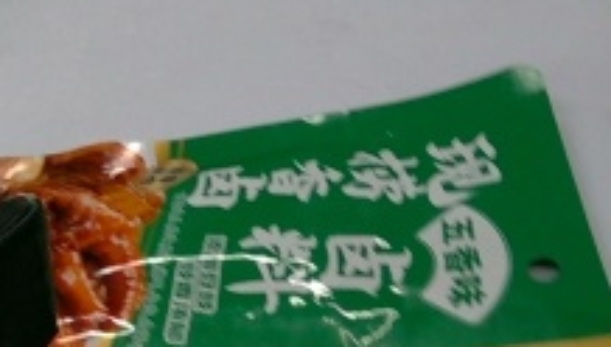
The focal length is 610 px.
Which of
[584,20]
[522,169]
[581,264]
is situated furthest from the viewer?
[584,20]

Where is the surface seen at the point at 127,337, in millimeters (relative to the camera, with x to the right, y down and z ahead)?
(-52, 48, 173)

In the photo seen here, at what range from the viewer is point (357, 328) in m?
0.164

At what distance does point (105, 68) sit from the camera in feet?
1.048

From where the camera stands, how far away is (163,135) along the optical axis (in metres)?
0.262

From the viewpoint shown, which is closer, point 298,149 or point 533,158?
point 533,158

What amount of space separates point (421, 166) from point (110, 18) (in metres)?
0.245

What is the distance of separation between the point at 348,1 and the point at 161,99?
0.108 metres

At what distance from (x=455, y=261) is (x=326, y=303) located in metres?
0.038

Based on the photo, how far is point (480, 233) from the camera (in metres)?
0.177

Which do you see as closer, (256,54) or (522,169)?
(522,169)

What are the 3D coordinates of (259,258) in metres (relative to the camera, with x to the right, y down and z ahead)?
(-0.014, 0.026, 0.185)

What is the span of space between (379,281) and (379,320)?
0.013 metres

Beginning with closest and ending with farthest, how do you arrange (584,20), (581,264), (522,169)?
(581,264) → (522,169) → (584,20)

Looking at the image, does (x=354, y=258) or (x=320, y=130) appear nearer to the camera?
(x=354, y=258)

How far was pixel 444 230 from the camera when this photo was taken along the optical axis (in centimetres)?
18.1

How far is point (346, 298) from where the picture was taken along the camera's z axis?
0.171m

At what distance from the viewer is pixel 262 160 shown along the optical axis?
0.221m

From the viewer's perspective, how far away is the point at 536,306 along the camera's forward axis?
0.157 metres

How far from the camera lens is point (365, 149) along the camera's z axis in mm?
213

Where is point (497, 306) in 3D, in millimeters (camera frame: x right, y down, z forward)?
(50, 35, 159)

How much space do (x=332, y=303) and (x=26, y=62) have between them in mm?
264

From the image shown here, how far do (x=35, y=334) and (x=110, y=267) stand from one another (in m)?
0.110
